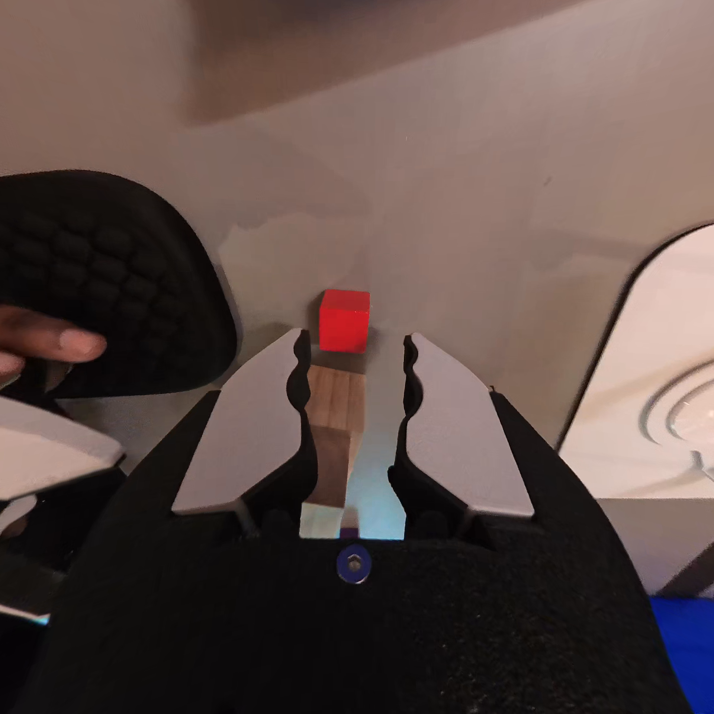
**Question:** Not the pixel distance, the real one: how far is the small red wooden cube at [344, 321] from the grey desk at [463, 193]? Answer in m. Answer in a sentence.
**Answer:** The distance of the small red wooden cube at [344, 321] from the grey desk at [463, 193] is about 0.081 metres.

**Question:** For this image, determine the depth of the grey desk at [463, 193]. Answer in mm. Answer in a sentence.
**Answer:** The grey desk at [463, 193] sits 138 millimetres from the camera.

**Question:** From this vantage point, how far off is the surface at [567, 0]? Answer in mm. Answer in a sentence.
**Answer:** In this image, the depth of the surface at [567, 0] is roughly 104 millimetres.

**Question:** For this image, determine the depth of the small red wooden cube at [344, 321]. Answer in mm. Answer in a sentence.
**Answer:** From where the picture was taken, the small red wooden cube at [344, 321] is about 144 millimetres away.

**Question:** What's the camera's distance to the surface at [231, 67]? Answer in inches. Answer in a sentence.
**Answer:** The depth of the surface at [231, 67] is 4.6 inches.

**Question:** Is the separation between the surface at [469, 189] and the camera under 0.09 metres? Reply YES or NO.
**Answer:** NO

